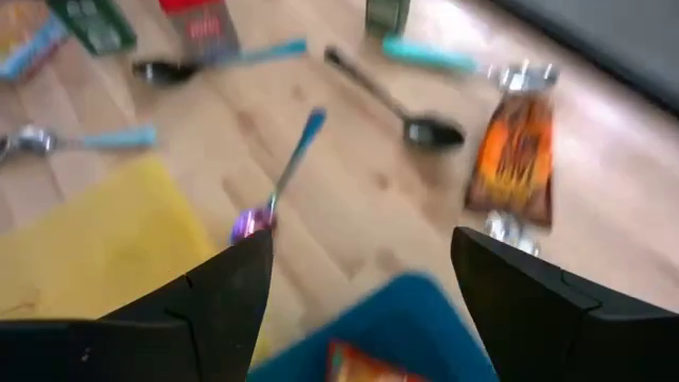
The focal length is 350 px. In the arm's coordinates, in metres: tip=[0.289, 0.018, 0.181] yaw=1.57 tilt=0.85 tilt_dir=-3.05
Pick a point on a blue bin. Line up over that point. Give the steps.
Blue bin: pixel (404, 325)
Going straight down, the gripper lands at: (374, 321)
Offset right in the picture: about 0.024 m
Offset up in the picture: about -0.002 m
Picture right, in the arm's axes = (cos(yaw), sin(yaw)) = (cos(1.57), sin(1.57)) = (0.001, 1.000)
Picture up, in the arm's axes = (-sin(yaw), cos(yaw)) = (-1.000, 0.001)
Move = offset right * picture right + offset up * picture up = 0.024 * (0.001, 1.000) + (-0.002) * (-1.000, 0.001) = (0.002, 0.024) m
Goal = tip + move = (0.289, 0.018) + (0.002, 0.024) = (0.291, 0.042) m
Length of the move = sqrt(0.002^2 + 0.024^2) = 0.024 m
Lined up to begin with (within 0.02 m)? 0.024 >= 0.02, so no
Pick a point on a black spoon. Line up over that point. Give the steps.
Black spoon: pixel (430, 133)
Going straight down, the gripper lands at: (374, 321)
Offset right in the picture: about 0.063 m
Offset up in the picture: about 0.176 m
Picture right, in the arm's axes = (cos(yaw), sin(yaw)) = (cos(1.57), sin(1.57)) = (0.001, 1.000)
Picture up, in the arm's axes = (-sin(yaw), cos(yaw)) = (-1.000, 0.001)
Move = offset right * picture right + offset up * picture up = 0.063 * (0.001, 1.000) + 0.176 * (-1.000, 0.001) = (-0.176, 0.063) m
Goal = tip + move = (0.289, 0.018) + (-0.176, 0.063) = (0.113, 0.081) m
Length of the move = sqrt((-0.176)^2 + 0.063^2) = 0.187 m
Lined up to begin with (within 0.02 m)? 0.187 >= 0.02, so no
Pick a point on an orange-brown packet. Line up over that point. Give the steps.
Orange-brown packet: pixel (510, 184)
Going straight down, the gripper lands at: (374, 321)
Offset right in the picture: about 0.130 m
Offset up in the picture: about 0.119 m
Picture right, in the arm's axes = (cos(yaw), sin(yaw)) = (cos(1.57), sin(1.57)) = (0.001, 1.000)
Picture up, in the arm's axes = (-sin(yaw), cos(yaw)) = (-1.000, 0.001)
Move = offset right * picture right + offset up * picture up = 0.130 * (0.001, 1.000) + 0.119 * (-1.000, 0.001) = (-0.119, 0.130) m
Goal = tip + move = (0.289, 0.018) + (-0.119, 0.130) = (0.170, 0.148) m
Length of the move = sqrt((-0.119)^2 + 0.130^2) = 0.176 m
Lined up to begin with (within 0.02 m)? 0.176 >= 0.02, so no
